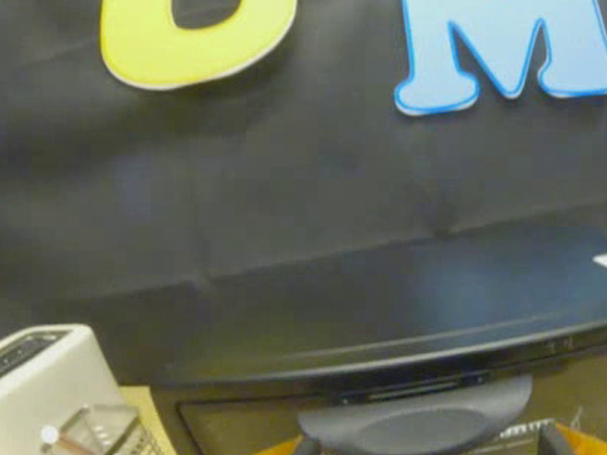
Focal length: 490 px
point (466, 191) distance from viewpoint (mm) ... 613
sensor-to-point (580, 367) distance (mm) ... 218
point (39, 305) depth (mm) ... 677
point (328, 112) z distance from camera (mm) ... 623
point (360, 240) depth from viewpoint (mm) ... 636
